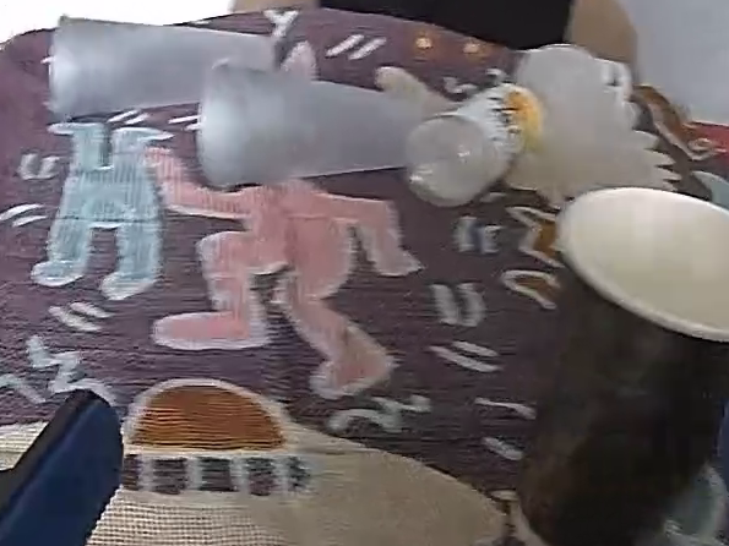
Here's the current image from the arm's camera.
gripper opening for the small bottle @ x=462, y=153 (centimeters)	5.6
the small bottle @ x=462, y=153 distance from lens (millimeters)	502
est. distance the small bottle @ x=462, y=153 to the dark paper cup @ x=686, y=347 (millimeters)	315
